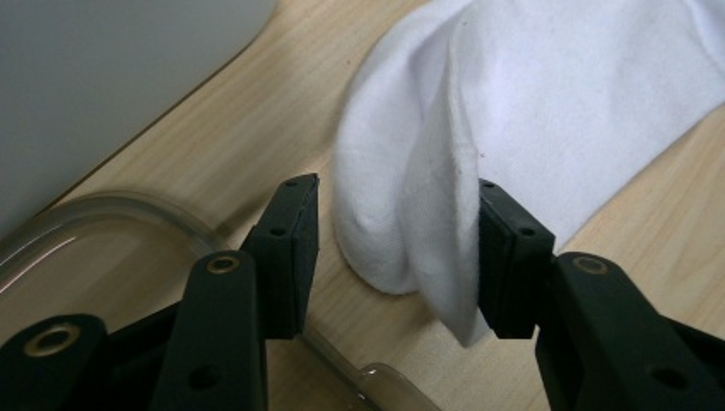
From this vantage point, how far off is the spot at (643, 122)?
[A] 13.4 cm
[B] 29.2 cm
A

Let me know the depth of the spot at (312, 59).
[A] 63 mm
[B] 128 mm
B

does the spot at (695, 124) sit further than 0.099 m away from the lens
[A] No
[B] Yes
B

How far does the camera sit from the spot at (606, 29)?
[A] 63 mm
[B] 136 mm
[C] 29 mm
B

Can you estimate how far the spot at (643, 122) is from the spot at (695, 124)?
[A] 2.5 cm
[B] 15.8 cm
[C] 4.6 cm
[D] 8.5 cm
A

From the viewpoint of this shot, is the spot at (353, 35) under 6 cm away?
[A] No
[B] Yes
A

